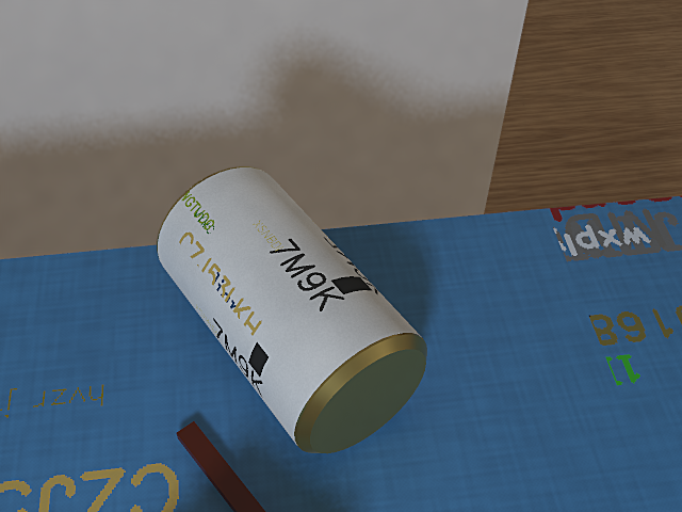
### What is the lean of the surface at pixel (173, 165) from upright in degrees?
0 deg

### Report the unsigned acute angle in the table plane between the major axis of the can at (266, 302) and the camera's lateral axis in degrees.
54 deg

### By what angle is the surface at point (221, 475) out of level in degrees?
0 deg

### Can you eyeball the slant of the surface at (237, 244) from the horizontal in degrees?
21 deg

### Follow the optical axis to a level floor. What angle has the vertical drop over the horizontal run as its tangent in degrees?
50 deg

